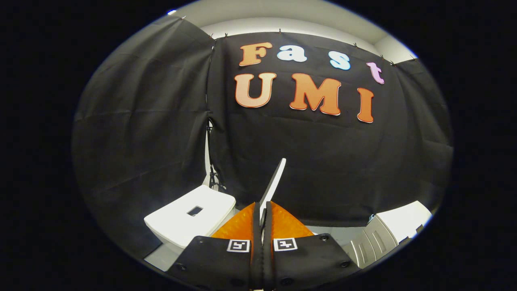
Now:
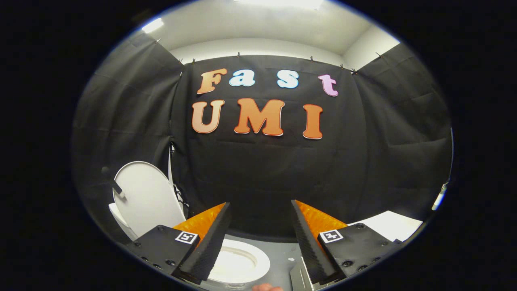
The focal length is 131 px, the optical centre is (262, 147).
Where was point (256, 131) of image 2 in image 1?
[313, 108]
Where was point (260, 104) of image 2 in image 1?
[316, 81]
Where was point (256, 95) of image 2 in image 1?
[310, 72]
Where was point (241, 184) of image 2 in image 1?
[294, 164]
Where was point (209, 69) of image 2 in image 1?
[248, 43]
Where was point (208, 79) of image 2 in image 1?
[250, 52]
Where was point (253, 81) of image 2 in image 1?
[304, 58]
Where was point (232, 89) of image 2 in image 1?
[282, 63]
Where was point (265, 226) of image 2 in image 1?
[308, 209]
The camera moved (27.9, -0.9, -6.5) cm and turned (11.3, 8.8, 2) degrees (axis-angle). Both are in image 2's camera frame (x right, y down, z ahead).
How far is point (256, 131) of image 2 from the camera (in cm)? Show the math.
Match in image 1: (313, 108)
Lens distortion: too large to triangulate
Estimated depth ~ 102.3 cm
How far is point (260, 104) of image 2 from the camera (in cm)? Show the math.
Match in image 1: (316, 81)
Lens distortion: too large to triangulate
Estimated depth ~ 102.9 cm
